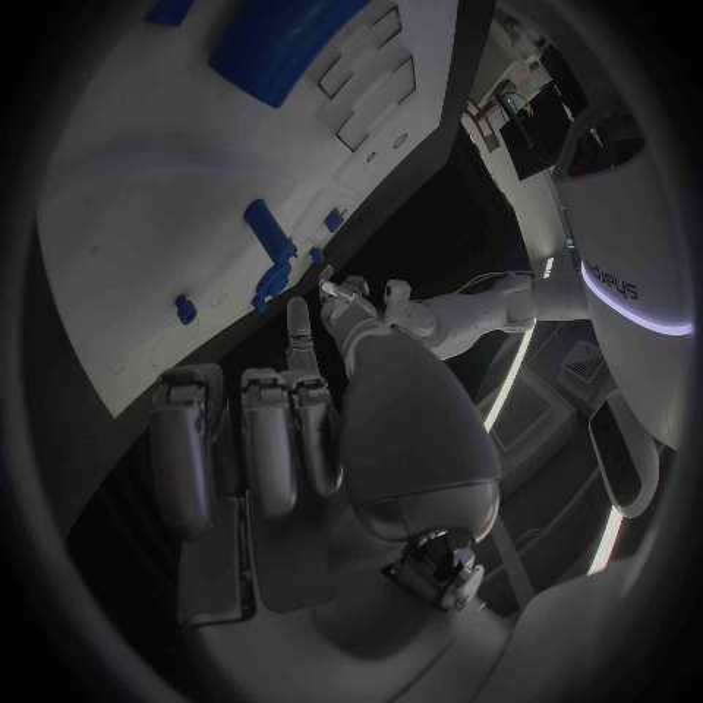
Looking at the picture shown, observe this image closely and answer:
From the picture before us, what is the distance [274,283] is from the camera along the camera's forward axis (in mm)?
265

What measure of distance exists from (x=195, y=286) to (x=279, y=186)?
0.084m

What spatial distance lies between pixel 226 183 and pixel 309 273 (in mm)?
395

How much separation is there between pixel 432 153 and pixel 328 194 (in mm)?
353

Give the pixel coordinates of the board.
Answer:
(161,191)

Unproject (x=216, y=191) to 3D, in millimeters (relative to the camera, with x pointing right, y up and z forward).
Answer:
(-68, 66, 75)

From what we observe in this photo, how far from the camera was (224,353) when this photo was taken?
1.221ft

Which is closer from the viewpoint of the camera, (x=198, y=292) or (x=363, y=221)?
(x=198, y=292)

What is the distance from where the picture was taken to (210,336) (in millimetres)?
235

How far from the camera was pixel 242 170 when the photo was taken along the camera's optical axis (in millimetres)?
81

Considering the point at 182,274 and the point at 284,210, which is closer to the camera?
the point at 182,274

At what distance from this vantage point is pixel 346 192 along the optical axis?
22.9cm

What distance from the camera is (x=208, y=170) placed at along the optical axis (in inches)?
2.48

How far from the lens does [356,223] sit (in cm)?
42.5

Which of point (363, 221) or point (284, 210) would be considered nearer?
point (284, 210)

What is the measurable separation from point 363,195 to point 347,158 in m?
0.131

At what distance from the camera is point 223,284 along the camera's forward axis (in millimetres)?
166

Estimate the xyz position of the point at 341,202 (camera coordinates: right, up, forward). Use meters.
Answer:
(-0.006, 0.164, 0.244)
